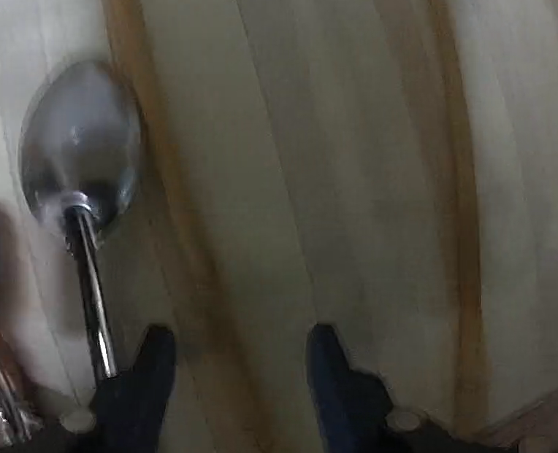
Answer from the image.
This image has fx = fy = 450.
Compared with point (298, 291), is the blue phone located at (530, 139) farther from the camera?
The camera can't see the blue phone from here.

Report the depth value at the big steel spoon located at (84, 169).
Its depth is about 4.2 inches.

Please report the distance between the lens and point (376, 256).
About 5.3 inches from the camera.

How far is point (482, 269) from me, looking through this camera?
It's about 5.6 inches away.

